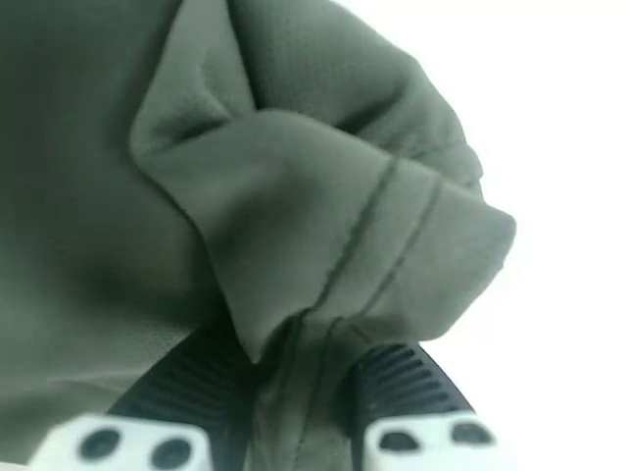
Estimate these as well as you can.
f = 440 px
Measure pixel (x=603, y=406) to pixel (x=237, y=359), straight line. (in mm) 122 mm.
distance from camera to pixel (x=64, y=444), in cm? 7.0 cm.
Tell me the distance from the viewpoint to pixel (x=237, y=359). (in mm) 98 mm.
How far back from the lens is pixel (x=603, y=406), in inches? 5.6 in.
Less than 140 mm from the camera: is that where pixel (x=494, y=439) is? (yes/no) Yes.
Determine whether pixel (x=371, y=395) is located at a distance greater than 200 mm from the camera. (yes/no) No.
